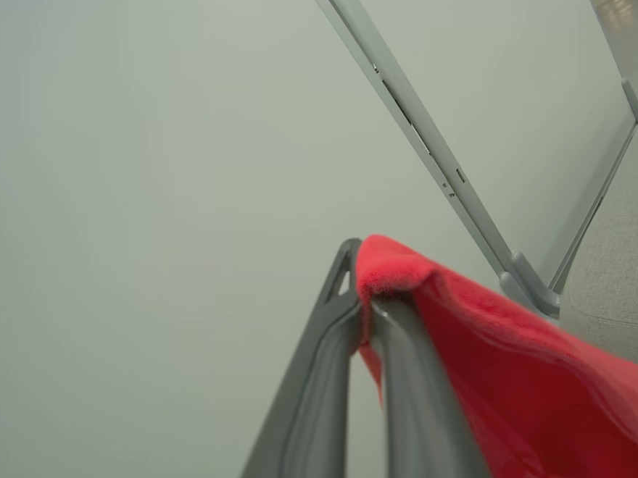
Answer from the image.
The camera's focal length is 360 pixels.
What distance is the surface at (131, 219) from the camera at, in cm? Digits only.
45.8
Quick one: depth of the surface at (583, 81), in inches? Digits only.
39.7
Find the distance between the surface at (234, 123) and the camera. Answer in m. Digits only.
0.522
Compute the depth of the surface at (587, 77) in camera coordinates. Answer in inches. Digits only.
40.0
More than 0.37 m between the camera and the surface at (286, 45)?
yep
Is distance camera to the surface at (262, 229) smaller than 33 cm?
nope
